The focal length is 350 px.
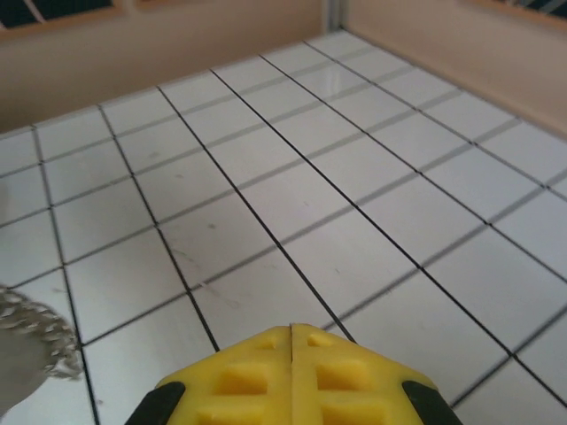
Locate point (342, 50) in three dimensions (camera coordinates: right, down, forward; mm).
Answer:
(113, -318, 665)

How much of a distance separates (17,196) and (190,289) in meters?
0.278

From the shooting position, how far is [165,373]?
282 millimetres

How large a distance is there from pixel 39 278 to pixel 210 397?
37.2 centimetres

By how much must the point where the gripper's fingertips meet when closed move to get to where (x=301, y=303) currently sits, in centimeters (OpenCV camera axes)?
(1.5, 4.5, 22.5)

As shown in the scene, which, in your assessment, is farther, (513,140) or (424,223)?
(513,140)

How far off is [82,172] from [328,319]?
1.211 feet

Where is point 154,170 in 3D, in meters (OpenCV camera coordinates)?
(-0.166, -0.059, 0.452)

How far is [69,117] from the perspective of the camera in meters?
0.549

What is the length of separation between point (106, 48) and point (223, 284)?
491mm

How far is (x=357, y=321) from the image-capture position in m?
0.304

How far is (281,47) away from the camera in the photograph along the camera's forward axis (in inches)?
26.81

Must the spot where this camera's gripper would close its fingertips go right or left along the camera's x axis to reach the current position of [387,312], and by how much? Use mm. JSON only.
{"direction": "right", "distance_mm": 90}

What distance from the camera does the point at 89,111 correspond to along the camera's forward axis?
21.98 inches

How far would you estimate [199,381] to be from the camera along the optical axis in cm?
6.5

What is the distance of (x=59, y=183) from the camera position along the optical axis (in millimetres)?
444

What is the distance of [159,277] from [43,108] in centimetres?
43.7

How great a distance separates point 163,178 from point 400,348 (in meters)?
0.332

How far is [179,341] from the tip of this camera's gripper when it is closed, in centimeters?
23.8

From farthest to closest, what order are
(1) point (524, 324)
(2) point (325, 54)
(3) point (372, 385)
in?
(2) point (325, 54) → (1) point (524, 324) → (3) point (372, 385)

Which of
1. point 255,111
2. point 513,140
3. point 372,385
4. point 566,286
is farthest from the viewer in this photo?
point 255,111

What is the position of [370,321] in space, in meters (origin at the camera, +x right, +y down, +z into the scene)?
(0.076, 0.092, 0.304)

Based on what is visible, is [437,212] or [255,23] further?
[255,23]

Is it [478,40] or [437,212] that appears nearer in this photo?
[437,212]

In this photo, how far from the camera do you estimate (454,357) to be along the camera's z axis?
280 millimetres

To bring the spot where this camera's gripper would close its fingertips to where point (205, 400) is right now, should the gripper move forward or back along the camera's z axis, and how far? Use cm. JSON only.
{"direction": "back", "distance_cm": 3.4}

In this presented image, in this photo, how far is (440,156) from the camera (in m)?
0.445
